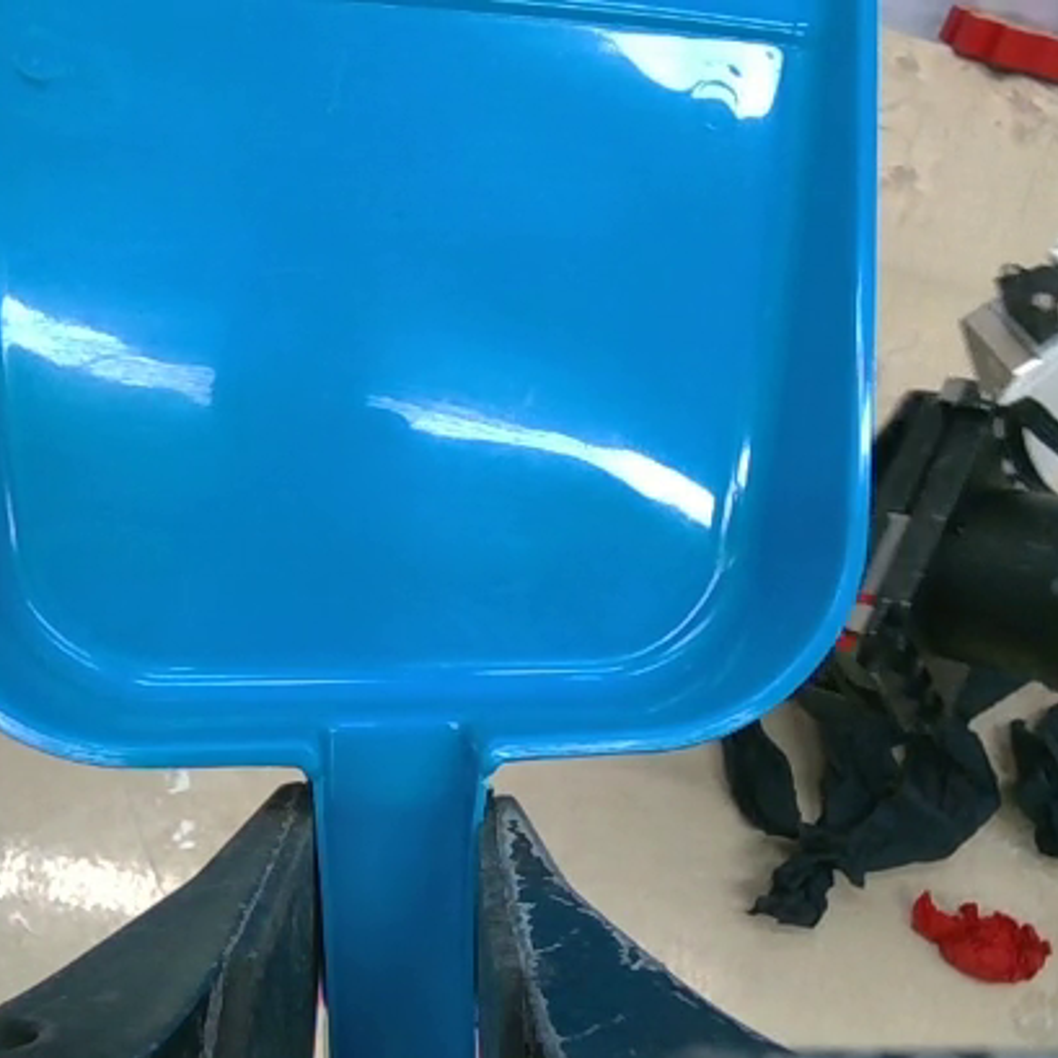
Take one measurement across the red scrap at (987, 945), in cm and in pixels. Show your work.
Real span ≈ 5.4 cm
Endpoints: (911, 920), (1044, 964)
Apparent span = √((1044 - 911)² + (964 - 920)²) = 140 px
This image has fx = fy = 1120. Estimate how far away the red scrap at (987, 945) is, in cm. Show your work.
Distance from the camera = focal length × real span / apparent span = 1120 × 5.4 / 140 = 43.2 cm
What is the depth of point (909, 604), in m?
0.334
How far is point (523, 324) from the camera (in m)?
0.146
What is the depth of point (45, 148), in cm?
13.6
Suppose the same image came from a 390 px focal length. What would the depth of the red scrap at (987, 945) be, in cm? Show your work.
Distance from the camera = focal length × real span / apparent span = 390 × 5.4 / 140 = 15.0 cm
